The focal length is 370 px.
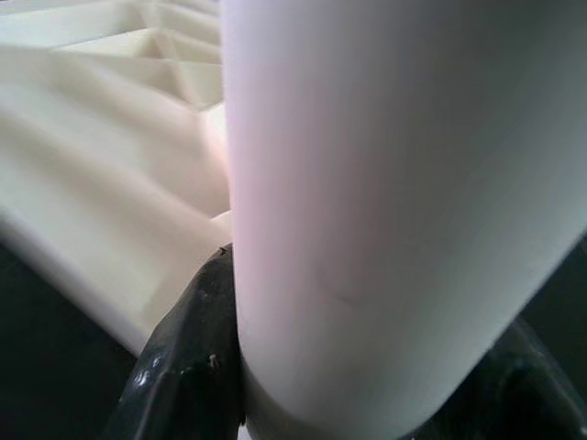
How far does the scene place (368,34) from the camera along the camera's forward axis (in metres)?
0.04

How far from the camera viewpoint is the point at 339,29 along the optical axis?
4.3cm

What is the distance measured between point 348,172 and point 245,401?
0.146 feet

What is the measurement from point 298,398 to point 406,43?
0.05 meters

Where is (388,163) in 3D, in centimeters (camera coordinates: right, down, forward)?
(1.2, -0.7, 4.9)

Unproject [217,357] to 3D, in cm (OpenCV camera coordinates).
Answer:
(-1.2, 2.2, 5.7)

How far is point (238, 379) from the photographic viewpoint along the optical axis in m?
0.06

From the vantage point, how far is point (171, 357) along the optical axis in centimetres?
5.6

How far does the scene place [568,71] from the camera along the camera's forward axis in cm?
4.1

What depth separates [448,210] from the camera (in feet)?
0.17

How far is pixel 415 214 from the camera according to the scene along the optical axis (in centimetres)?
5.1

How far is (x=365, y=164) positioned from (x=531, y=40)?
0.88 inches

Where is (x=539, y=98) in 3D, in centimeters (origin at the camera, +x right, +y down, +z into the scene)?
(2.8, -1.3, 4.3)

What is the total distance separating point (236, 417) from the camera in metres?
0.06

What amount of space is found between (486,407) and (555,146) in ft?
0.13

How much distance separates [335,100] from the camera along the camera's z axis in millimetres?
47

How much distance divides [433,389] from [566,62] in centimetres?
4.7

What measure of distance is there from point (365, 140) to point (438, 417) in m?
0.05
